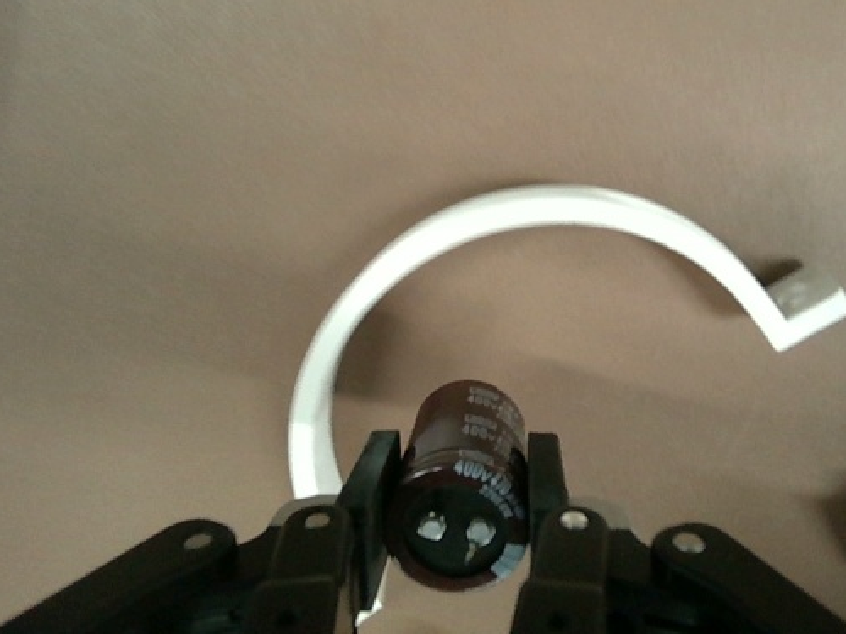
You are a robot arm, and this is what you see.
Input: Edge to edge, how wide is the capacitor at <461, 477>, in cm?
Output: About 2.7 cm.
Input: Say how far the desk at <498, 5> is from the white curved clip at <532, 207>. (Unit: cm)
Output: About 6.0 cm.
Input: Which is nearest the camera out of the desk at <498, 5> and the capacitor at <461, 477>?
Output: The capacitor.
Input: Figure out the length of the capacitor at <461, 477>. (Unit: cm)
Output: About 4.8 cm.
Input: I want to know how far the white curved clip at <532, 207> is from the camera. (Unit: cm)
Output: About 18.4 cm.
